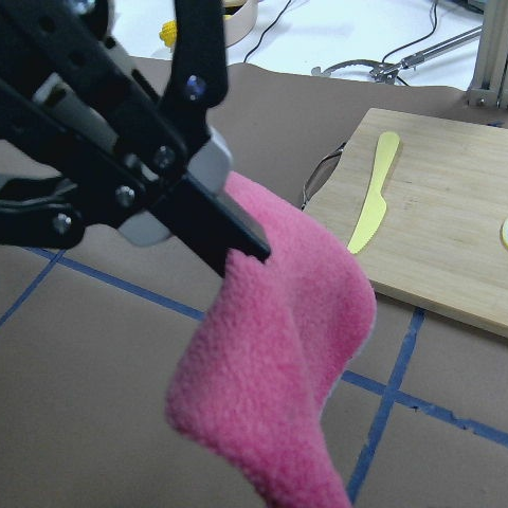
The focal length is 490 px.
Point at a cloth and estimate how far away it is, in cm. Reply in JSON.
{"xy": [271, 348], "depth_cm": 16.2}
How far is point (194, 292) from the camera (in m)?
0.503
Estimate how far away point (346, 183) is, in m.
0.528
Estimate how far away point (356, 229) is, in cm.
48.5
